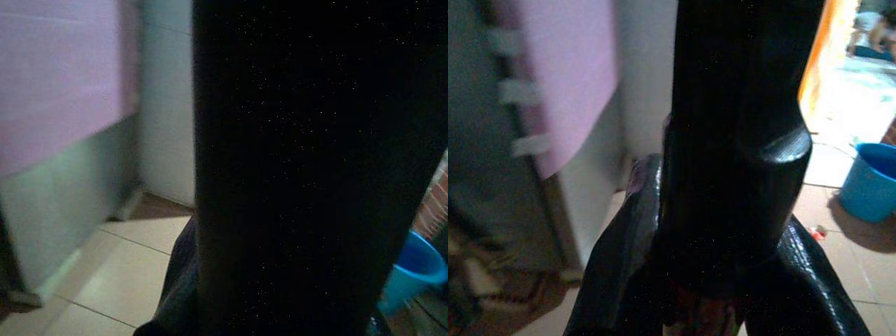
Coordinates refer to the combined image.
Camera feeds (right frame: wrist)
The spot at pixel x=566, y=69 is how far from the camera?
About 21.7 inches
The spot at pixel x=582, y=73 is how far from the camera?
About 24.9 inches
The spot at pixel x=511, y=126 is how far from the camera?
About 20.5 inches
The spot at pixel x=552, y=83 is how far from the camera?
About 20.0 inches
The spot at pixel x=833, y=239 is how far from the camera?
About 44.3 inches
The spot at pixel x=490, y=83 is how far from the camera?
About 18.6 inches
